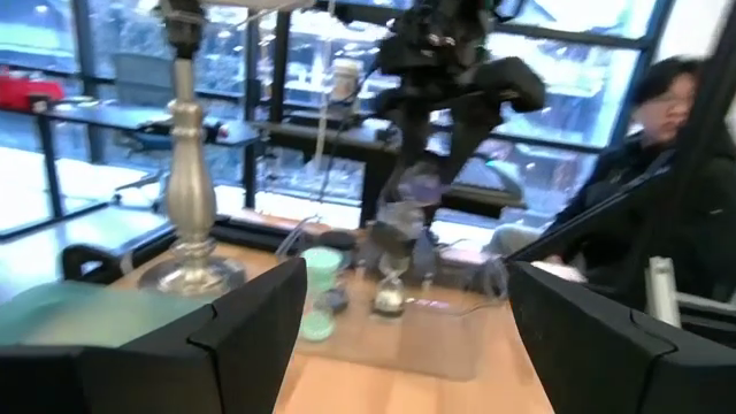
Report the depth value at the spot at column 124, row 122.
A. 0.2 meters
B. 0.4 meters
C. 0.9 meters
D. 1.8 meters
Answer: D
Can you tell how far the spot at column 674, row 30 is from the camera?
A. 0.9 meters
B. 0.5 meters
C. 2.5 meters
D. 1.5 meters
Answer: C
Depth of the spot at column 130, row 86 from the viewer?
A. 6.1 meters
B. 2.9 meters
Answer: B
Quick one: depth of the spot at column 557, row 74?
A. 4.5 meters
B. 3.0 meters
C. 6.7 meters
Answer: B
